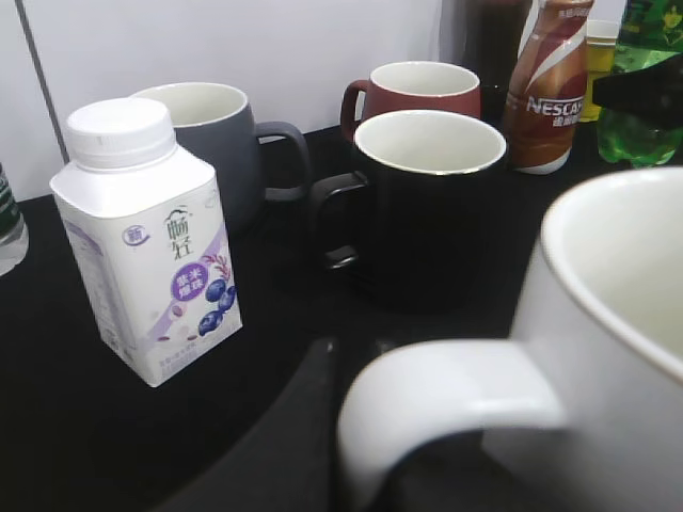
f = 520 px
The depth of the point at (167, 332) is 230 mm.
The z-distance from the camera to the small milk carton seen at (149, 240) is 207 mm.
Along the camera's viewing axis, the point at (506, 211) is 366 mm out.
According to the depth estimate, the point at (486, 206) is 259 mm from the camera.
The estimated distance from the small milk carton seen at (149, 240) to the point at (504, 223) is 236 mm.
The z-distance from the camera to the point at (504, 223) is 353 mm.
